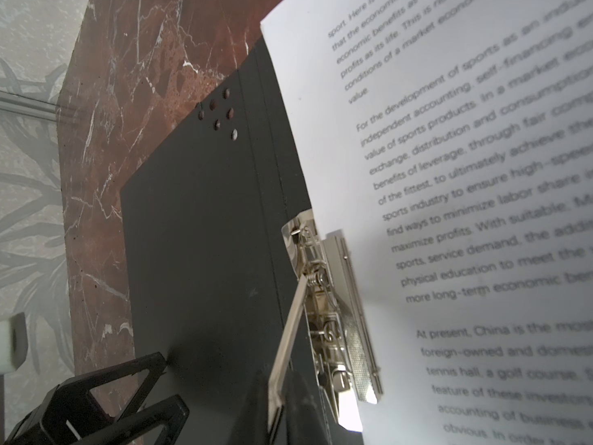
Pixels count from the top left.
Operator: Which side of the metal clip lever near (301, 297) are the jaws on in the picture, left or right?
Robot: left
Operator: Sideways direction to move the gripper away from the shiny knurled metal clip near (326, 292)?
Robot: left
Operator: Does a 0.8 inches forward stroke of the gripper carry the fingertips past the metal clip lever near (301, 297)?
Robot: No
